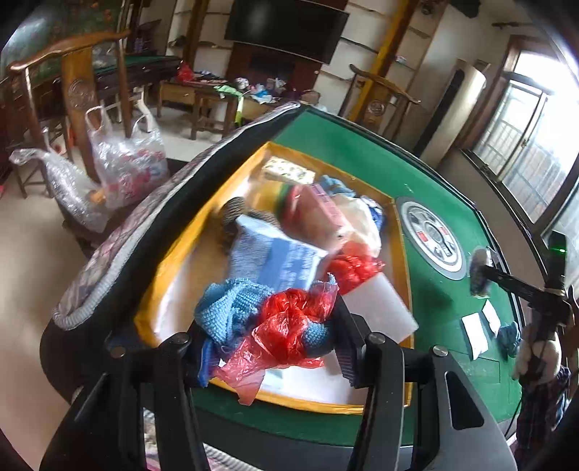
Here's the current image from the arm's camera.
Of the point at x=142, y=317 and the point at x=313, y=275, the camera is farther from the point at x=313, y=275.
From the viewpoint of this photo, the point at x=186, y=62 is 1917 millimetres away.
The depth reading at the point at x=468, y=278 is 334 millimetres.
